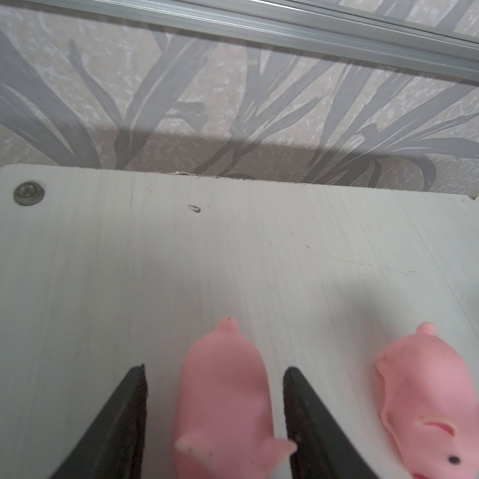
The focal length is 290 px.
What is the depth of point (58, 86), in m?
0.292
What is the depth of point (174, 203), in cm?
15.2
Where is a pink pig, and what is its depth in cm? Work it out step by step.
Location: (432, 411)
Opposite edges: (394, 439), (472, 380)
Size in the image = √((472 - 394)² + (439 - 380)²) = 98 px
Physical size ≈ 3.4 cm
Depth = focal length · physical size / size in the image = 290 · 3.4 / 98 = 10.1 cm
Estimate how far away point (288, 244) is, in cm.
15.4
